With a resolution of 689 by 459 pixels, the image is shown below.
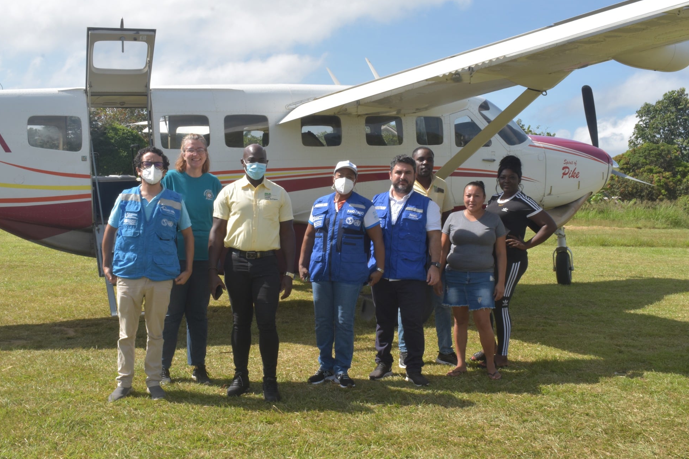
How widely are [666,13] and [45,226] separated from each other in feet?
23.3

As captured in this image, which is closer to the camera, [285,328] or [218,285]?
[218,285]

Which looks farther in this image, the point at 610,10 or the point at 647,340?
the point at 647,340

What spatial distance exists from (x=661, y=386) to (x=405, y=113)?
16.9ft

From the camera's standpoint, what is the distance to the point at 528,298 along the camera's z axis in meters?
9.89

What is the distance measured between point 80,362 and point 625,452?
4.83 m

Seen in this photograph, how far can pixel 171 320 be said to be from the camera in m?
5.05

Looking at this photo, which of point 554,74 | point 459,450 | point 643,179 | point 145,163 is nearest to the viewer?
point 459,450

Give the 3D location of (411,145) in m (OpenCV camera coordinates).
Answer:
(1.01, -1.27, 8.87)

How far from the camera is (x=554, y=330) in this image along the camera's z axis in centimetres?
739

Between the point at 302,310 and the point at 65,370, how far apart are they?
402 centimetres

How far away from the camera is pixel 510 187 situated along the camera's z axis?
18.6 feet

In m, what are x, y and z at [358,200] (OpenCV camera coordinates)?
(0.12, -0.25, 4.96)

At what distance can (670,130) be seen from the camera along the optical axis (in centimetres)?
5848

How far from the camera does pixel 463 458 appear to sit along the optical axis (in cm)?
369

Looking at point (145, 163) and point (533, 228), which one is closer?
point (145, 163)

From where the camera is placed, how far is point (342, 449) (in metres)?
3.80

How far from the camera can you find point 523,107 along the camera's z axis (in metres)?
7.26

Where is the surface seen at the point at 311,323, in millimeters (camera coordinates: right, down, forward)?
(-454, 1286, 8047)

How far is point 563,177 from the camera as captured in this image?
9.97 metres

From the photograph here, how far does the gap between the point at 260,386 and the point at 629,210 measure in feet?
93.1

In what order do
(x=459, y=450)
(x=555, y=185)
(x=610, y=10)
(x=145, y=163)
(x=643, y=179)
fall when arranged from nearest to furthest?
1. (x=459, y=450)
2. (x=145, y=163)
3. (x=610, y=10)
4. (x=555, y=185)
5. (x=643, y=179)

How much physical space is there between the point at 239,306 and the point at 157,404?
97 centimetres
